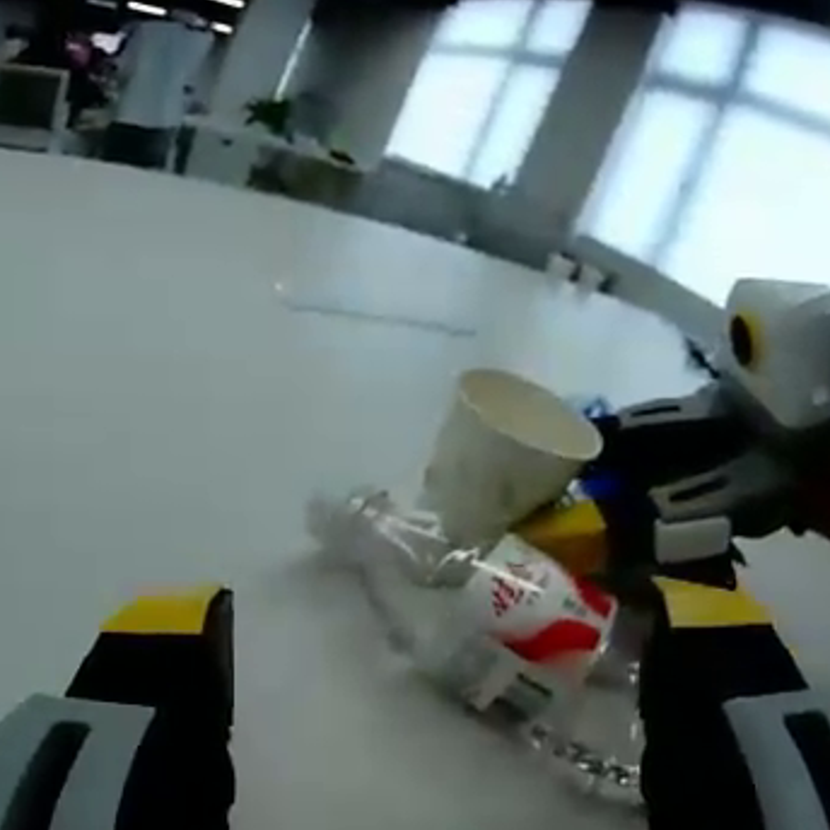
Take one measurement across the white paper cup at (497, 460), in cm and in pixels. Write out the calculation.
Real size ≈ 5.3 cm
Edge pixels: (448, 414), (543, 503)
Size in the image = √((543 − 448)² + (503 − 414)²) = 130 px
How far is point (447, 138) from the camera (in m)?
3.843
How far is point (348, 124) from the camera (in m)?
4.867
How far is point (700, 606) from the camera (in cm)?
8.6
